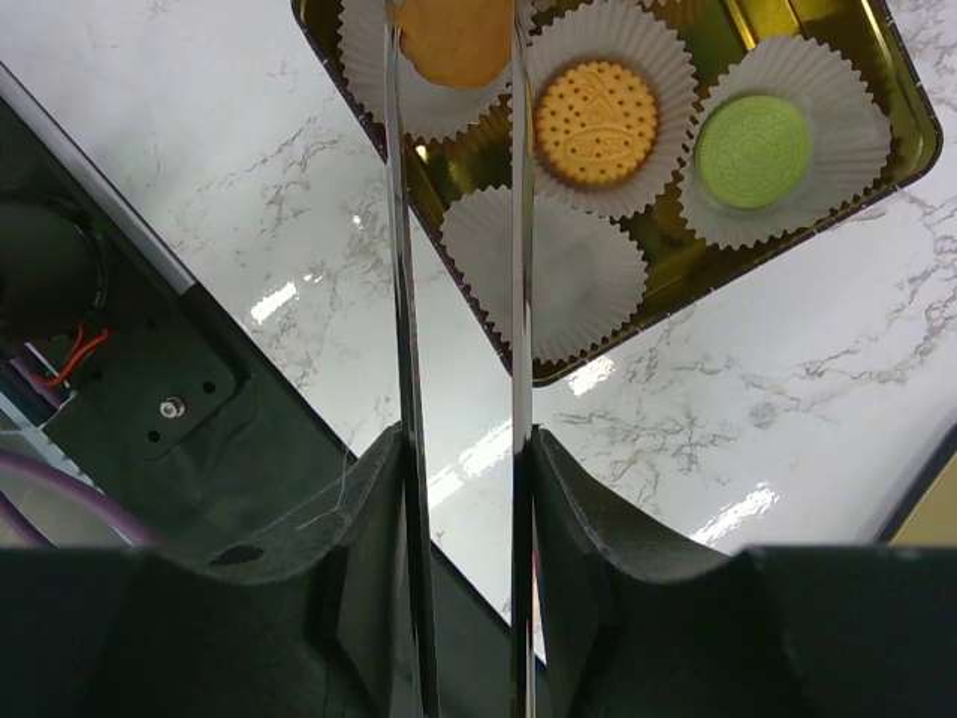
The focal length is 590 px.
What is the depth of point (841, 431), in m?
0.274
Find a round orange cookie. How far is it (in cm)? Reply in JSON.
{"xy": [595, 115], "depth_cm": 23.4}
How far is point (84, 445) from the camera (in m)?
0.296
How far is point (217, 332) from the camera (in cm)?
28.2
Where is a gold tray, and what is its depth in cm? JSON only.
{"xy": [719, 30], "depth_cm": 22.4}
